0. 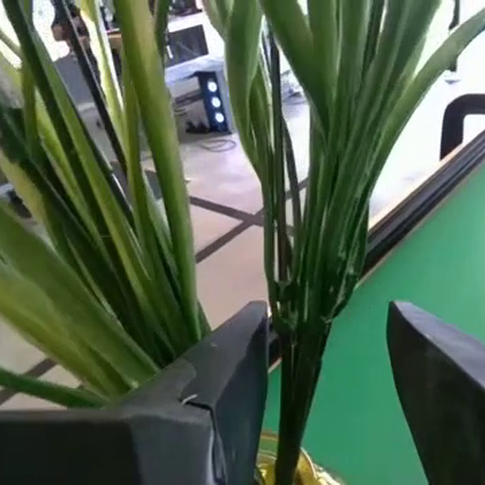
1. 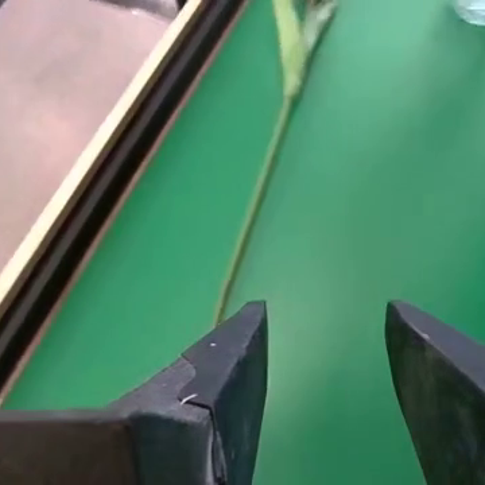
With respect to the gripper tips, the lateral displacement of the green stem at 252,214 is 3.4 cm to the left.
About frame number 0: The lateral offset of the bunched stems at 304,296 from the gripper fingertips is 0.6 cm to the left.
